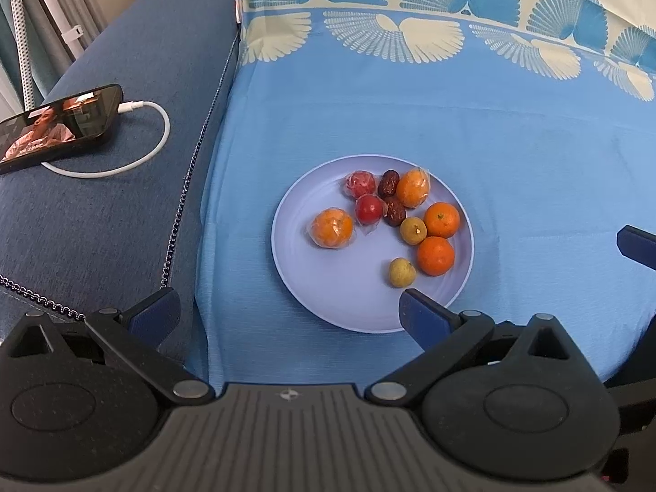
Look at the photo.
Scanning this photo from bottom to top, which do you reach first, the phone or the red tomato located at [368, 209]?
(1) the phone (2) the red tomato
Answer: (2) the red tomato
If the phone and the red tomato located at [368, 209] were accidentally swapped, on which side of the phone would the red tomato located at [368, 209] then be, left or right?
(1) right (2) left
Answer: (2) left
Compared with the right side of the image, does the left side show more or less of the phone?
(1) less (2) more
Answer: (2) more
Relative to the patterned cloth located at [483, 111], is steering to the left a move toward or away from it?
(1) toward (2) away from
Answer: (2) away from
